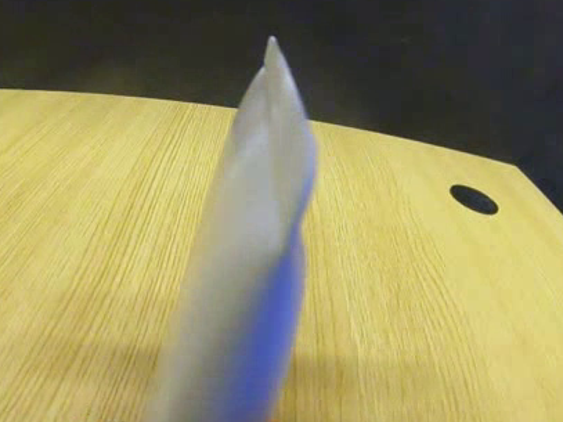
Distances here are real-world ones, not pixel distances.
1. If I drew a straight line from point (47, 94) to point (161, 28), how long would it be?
178 mm
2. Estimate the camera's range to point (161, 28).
That's 441 mm.
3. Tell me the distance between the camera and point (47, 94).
It's roughly 483 mm from the lens.
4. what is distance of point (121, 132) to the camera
It's roughly 419 mm from the lens.
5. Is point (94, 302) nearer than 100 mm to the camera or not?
No.
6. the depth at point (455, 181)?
The camera is 478 mm from point (455, 181).
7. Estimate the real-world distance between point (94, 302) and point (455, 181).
The distance is about 406 mm.
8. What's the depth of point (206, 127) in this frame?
Estimated at 463 mm.
